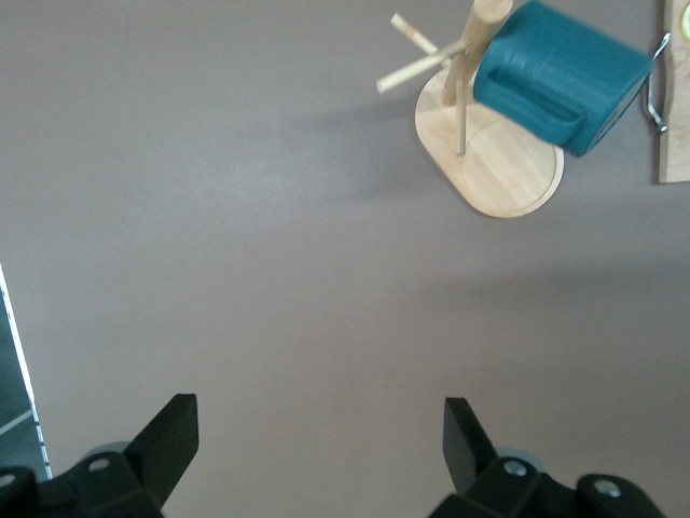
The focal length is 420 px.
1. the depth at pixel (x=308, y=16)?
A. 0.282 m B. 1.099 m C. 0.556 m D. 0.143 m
C. 0.556 m
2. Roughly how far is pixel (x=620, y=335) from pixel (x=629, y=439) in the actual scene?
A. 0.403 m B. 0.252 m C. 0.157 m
C. 0.157 m
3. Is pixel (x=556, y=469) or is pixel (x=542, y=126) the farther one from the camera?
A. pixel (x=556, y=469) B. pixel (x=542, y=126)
A. pixel (x=556, y=469)
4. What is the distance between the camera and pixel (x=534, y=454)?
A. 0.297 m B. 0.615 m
B. 0.615 m
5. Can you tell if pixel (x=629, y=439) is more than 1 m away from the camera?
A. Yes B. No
B. No
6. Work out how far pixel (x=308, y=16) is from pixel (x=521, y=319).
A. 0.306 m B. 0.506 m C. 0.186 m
B. 0.506 m
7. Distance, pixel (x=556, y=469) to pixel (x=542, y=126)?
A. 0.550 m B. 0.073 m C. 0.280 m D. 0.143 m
A. 0.550 m
